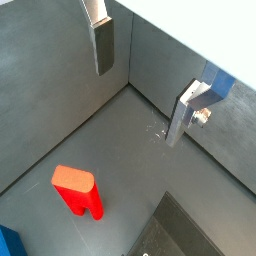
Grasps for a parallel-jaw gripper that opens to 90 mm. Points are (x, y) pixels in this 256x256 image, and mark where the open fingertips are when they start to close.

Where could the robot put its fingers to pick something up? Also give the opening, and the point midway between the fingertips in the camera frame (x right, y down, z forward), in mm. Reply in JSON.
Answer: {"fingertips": [[73, 221], [81, 163]], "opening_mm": 61, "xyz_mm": [-65, 63, 215]}

